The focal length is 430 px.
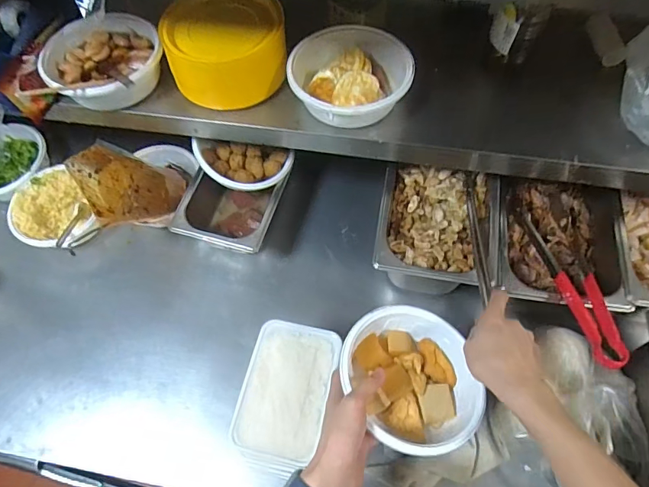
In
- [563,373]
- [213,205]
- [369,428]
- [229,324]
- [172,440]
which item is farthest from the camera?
[213,205]

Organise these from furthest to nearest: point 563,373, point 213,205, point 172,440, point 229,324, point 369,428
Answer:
point 213,205 → point 229,324 → point 172,440 → point 563,373 → point 369,428

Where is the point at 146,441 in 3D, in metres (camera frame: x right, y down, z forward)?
(-0.271, 0.301, 0.659)

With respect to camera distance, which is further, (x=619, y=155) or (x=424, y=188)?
(x=424, y=188)

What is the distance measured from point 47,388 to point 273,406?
404mm

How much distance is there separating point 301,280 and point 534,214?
40.8cm

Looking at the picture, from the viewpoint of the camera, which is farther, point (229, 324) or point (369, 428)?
point (229, 324)

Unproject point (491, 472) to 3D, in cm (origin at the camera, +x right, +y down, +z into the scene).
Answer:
(24.0, 33.0, 62.4)

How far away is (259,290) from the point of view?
0.767 m

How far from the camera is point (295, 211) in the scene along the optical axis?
834 millimetres

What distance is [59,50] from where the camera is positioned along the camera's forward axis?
652 mm

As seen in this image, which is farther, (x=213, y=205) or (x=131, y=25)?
(x=213, y=205)

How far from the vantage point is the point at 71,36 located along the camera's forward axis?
670 mm

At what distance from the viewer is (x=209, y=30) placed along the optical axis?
1.981ft

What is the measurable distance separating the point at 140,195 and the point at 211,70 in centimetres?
22.7

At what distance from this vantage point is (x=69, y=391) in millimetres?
688

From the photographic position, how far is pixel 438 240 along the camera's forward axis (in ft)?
2.168

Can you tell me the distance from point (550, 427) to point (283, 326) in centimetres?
33.2

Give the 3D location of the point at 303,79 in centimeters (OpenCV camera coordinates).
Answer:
(-3.1, -24.6, 64.9)

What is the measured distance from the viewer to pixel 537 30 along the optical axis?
0.607 meters

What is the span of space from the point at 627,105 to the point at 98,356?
85.4cm

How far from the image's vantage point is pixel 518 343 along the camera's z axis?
481 millimetres

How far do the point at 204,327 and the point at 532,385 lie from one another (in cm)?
50.3
